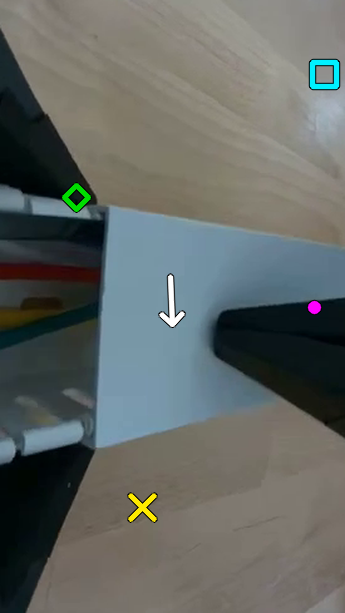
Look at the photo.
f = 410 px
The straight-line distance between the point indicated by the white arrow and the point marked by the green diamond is 35 millimeters.
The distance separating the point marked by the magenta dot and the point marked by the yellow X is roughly 106 millimeters.
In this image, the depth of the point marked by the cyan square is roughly 221 millimeters.
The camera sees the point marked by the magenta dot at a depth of 95 millimeters.
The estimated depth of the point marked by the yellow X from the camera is 156 millimeters.
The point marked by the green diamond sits 88 millimeters from the camera.
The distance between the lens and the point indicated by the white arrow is 92 millimeters.
